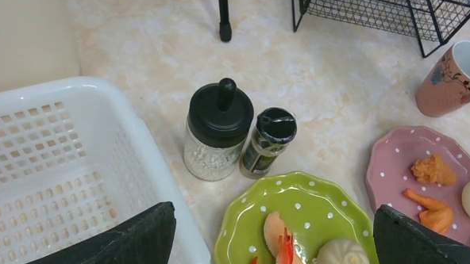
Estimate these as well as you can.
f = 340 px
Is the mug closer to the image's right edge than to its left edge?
Yes.
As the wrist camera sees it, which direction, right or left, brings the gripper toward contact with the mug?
Right.
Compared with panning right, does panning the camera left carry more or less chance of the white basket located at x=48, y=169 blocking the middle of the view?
More.
